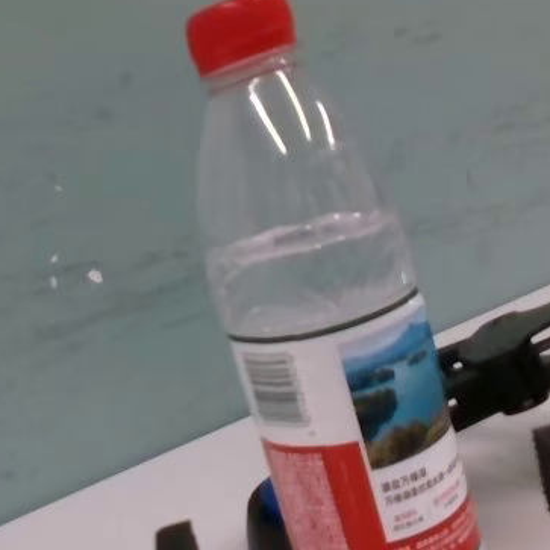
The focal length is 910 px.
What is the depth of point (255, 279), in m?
0.28
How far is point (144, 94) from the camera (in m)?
0.56
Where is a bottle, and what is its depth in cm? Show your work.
Location: (318, 300)
Edges: (223, 323), (411, 265)
Span in pixels = sqrt((411 - 223)^2 + (323 - 265)^2) = 197 px
Physical span ≈ 6.2 cm
Depth = focal length * physical span / span in pixels = 910 * 6.2 / 197 = 28.6 cm
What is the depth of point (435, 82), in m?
0.65
